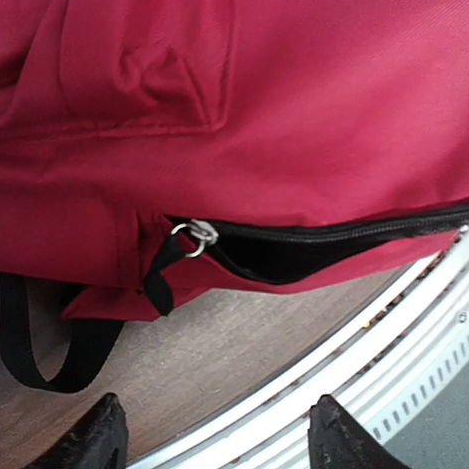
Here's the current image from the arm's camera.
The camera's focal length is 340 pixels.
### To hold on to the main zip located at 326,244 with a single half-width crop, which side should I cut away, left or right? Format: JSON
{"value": "left"}

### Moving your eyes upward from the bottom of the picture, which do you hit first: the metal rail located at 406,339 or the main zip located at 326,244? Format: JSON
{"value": "the metal rail"}

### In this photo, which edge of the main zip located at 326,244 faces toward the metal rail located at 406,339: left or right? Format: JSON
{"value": "right"}

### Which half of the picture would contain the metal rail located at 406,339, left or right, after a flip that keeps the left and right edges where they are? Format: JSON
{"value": "right"}

